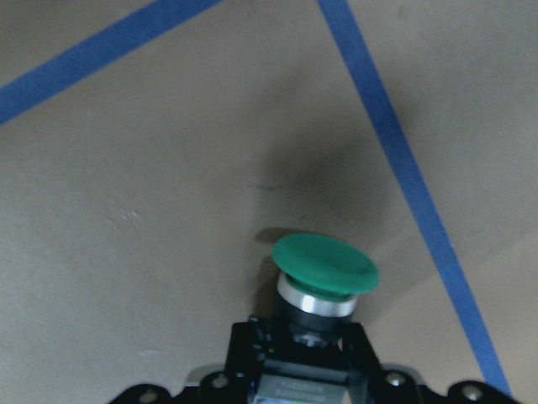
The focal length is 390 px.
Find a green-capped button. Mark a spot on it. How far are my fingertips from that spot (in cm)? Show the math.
Where the fingertips would meet: pixel (301, 343), depth ≈ 16.0 cm
Green-capped button: pixel (322, 264), depth ≈ 13.9 cm
Ahead = object depth - fingertip depth = 13.9 - 16.0 = -2.1 cm
Right of the fingertips ≈ 0.6 cm
Down from the fingertips ≈ -3.6 cm
Total distance = √(ahead² + right² + down²) = √((-2.1)² + 0.6² + (-3.6)²) = 4.2 cm
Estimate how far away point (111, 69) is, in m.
0.133
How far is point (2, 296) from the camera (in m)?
0.145
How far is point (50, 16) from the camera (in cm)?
12.7
